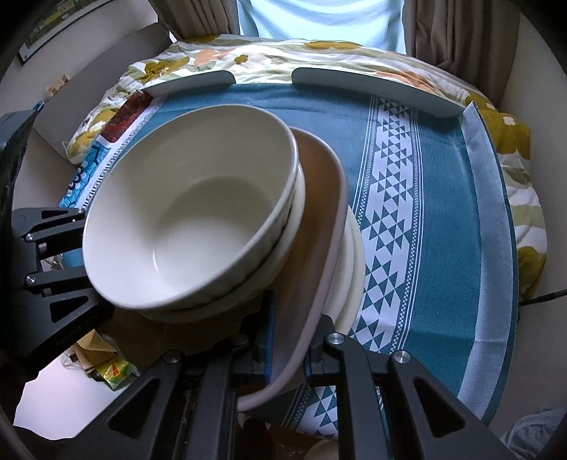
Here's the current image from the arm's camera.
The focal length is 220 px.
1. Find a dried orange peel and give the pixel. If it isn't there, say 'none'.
none
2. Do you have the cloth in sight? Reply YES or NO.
YES
